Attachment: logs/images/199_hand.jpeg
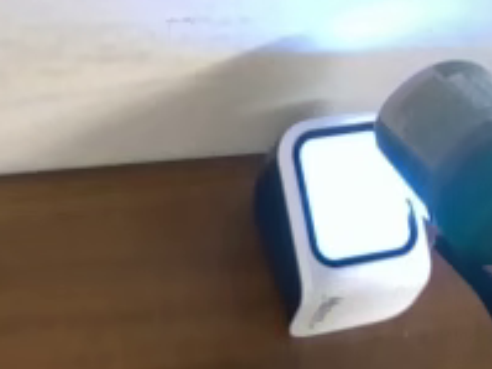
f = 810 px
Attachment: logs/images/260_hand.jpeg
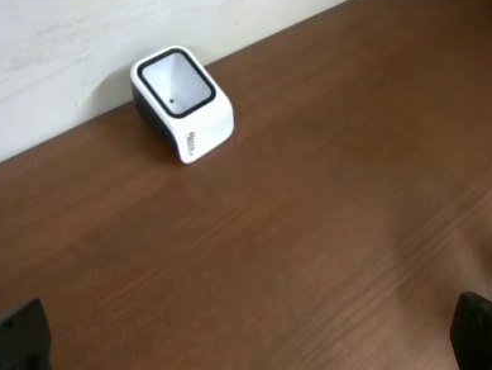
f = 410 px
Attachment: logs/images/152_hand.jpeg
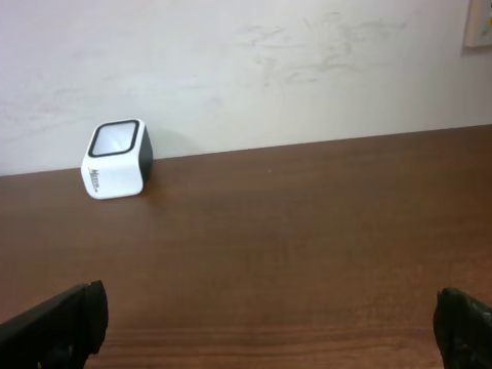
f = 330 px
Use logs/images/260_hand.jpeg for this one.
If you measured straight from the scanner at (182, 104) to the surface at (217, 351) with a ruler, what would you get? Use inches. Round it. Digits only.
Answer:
11
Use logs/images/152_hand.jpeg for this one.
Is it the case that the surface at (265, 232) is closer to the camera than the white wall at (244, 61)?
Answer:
Yes
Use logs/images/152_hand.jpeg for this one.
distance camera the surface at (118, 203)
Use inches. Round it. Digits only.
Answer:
20
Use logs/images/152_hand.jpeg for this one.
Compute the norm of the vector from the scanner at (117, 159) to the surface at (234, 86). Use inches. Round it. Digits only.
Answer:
9
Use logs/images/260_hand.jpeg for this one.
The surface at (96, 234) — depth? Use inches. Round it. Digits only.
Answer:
19
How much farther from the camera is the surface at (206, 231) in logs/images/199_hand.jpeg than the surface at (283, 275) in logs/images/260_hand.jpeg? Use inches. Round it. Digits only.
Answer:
4
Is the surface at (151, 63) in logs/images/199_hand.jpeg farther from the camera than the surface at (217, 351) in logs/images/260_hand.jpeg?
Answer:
Yes
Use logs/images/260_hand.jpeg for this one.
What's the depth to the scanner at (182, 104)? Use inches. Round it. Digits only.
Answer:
20
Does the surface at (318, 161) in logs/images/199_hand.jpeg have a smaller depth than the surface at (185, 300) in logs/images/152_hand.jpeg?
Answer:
No
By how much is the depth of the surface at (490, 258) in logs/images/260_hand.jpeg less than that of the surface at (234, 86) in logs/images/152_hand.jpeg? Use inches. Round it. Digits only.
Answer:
3
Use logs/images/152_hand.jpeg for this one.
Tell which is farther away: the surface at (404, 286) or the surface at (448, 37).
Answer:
surface at (448, 37)
